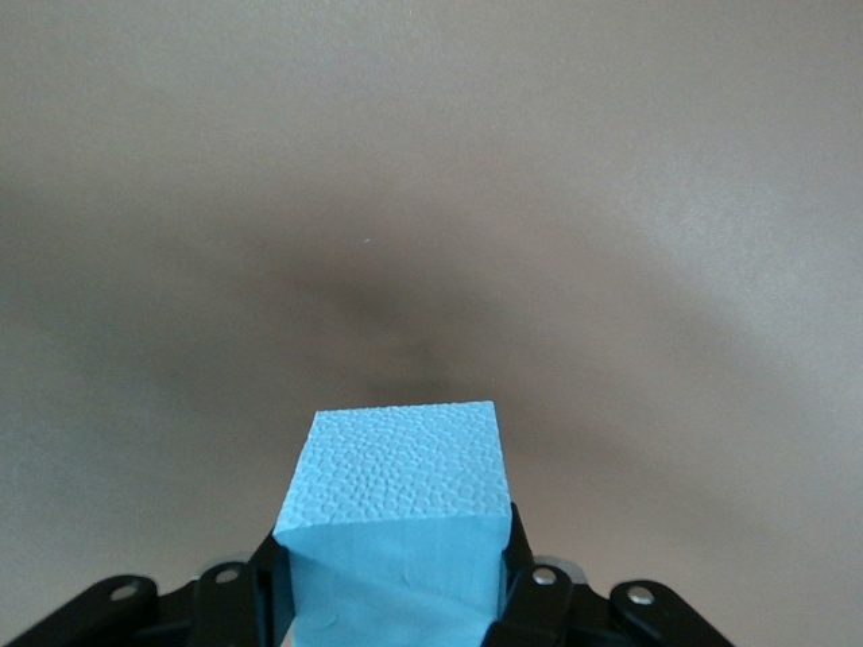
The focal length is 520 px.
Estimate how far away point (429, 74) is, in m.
0.208
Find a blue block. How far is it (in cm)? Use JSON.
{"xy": [394, 522], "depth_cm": 12.3}
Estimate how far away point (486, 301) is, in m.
0.254
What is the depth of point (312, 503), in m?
0.130
